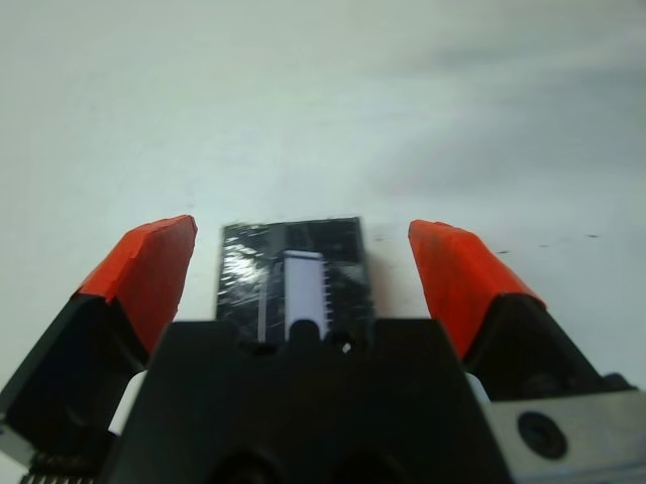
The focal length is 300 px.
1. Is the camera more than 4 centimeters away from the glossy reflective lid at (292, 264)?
Yep
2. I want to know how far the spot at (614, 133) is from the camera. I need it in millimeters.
145
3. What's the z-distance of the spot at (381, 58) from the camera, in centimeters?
18.8
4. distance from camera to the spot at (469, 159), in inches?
5.8
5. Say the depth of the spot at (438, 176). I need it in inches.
5.7
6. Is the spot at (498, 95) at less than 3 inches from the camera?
Nope
